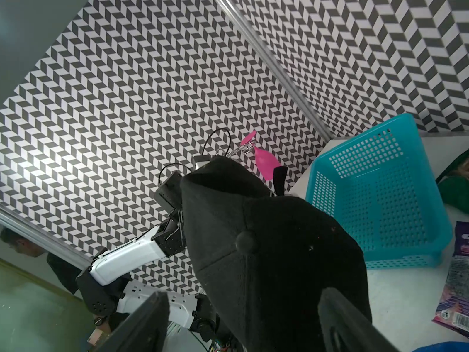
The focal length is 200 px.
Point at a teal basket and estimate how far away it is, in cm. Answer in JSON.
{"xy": [372, 182], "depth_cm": 54.6}
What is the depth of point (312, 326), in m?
0.124
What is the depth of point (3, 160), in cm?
61.9
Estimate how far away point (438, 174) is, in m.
0.431
